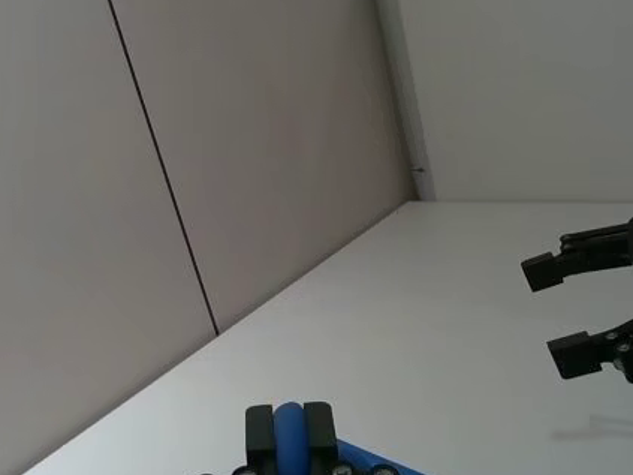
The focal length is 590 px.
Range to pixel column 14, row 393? Pixel column 14, row 393 has a depth from the camera of 0.495 m.
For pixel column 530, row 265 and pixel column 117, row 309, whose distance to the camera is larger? Measured from the camera, the farther of pixel column 530, row 265 and pixel column 117, row 309 is pixel column 117, row 309.
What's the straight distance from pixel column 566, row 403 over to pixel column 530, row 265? Between pixel column 566, row 403 and pixel column 530, row 265, the distance is 0.155 m.
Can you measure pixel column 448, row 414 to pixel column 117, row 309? The distance from pixel column 448, row 414 to pixel column 117, row 309 is 0.322 m.
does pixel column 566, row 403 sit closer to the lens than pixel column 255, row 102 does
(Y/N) Y
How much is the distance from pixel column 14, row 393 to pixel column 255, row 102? The distance of pixel column 14, row 393 from pixel column 255, row 102 is about 0.409 m.
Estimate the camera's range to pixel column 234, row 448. Pixel column 234, row 448 sits 0.480 m from the camera.
